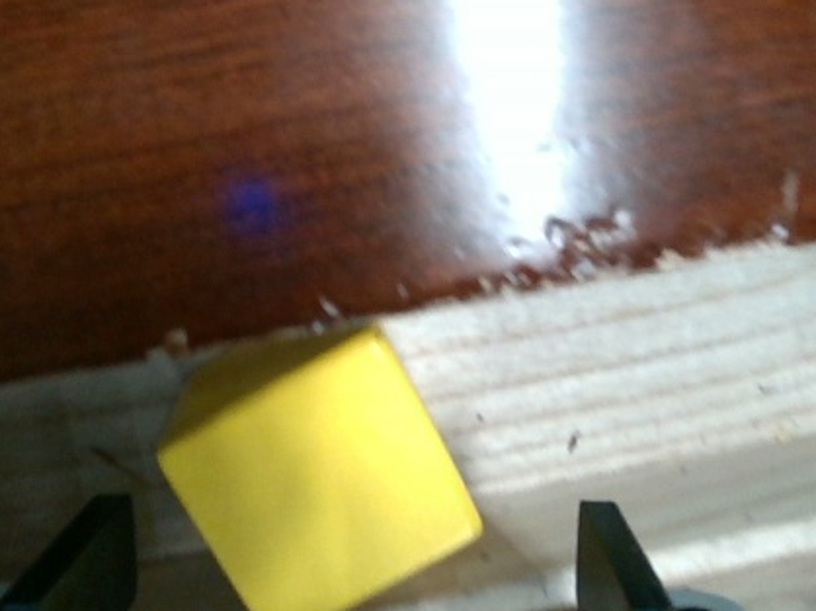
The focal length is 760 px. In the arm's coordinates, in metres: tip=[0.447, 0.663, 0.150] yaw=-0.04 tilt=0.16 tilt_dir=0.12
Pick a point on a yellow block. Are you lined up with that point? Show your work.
Yellow block: pixel (305, 457)
Going straight down, the gripper lands at: (363, 520)
Error right in the picture ≈ -0.012 m
Error up in the picture ≈ 0.026 m
Picture right, in the arm's axes = (cos(yaw), sin(yaw)) = (cos(-0.04), sin(-0.04)) = (0.999, -0.040)
Picture up, in the arm's axes = (-sin(yaw), cos(yaw)) = (0.040, 0.999)
Move = error right × picture right + error up × picture up = -0.012 × (0.999, -0.040) + 0.026 × (0.040, 0.999) = (-0.011, 0.026) m
New position = tip + move = (0.447, 0.663) + (-0.011, 0.026) = (0.436, 0.689) m
Distance to move = √((-0.011)² + 0.026²) = 0.028 m
Lined up (within 0.02 m)? 0.028 ≥ 0.02, so no
